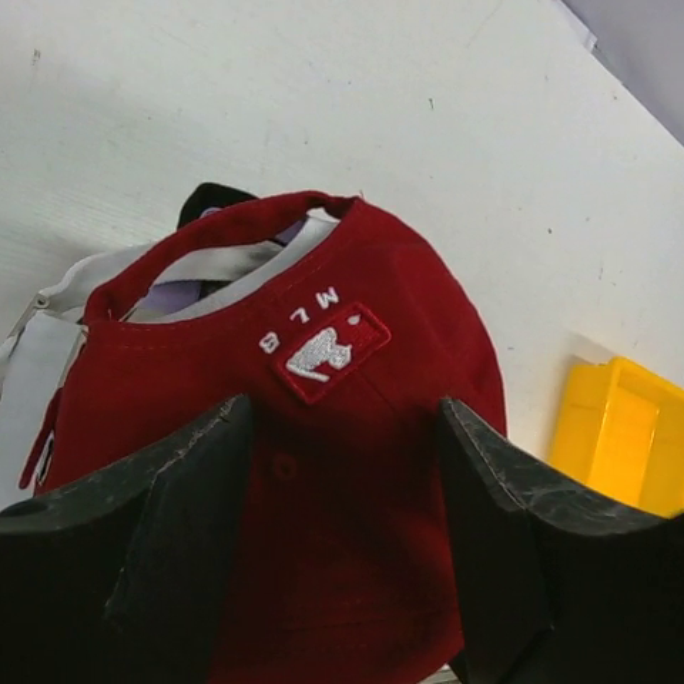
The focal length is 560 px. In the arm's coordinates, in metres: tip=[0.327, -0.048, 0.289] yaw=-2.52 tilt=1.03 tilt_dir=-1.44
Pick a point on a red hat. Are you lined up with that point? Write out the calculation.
Red hat: at (346, 342)
Where the gripper would land if lowered straight down: (332, 408)
Offset right in the image: about 0.008 m
Offset up in the image: about 0.018 m
Image right, in the arm's axes = (cos(yaw), sin(yaw)) = (cos(-2.52), sin(-2.52)) = (-0.813, -0.582)
Image up, in the arm's axes = (-sin(yaw), cos(yaw)) = (0.582, -0.813)
Move = offset right * image right + offset up * image up = 0.008 * (-0.813, -0.582) + 0.018 * (0.582, -0.813) = (0.004, -0.019) m
Target = tip + move = (0.327, -0.048) + (0.004, -0.019) = (0.331, -0.067) m
Length of the move = sqrt(0.004^2 + (-0.019)^2) = 0.019 m
Lined up (within 0.02 m)? 0.019 < 0.02, so yes
